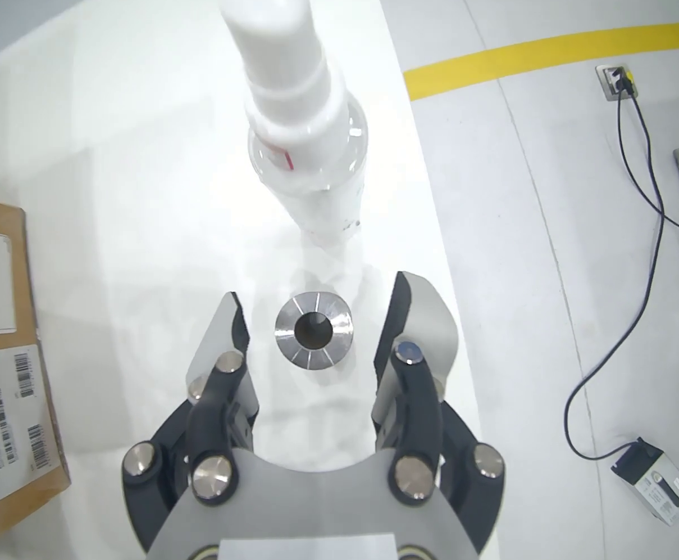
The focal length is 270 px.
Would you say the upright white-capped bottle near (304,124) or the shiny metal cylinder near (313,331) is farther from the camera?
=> The shiny metal cylinder.
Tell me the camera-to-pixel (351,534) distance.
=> 5.2 centimetres.
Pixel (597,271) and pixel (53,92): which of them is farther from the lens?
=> Pixel (597,271).
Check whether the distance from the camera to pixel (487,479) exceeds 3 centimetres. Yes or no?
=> Yes.
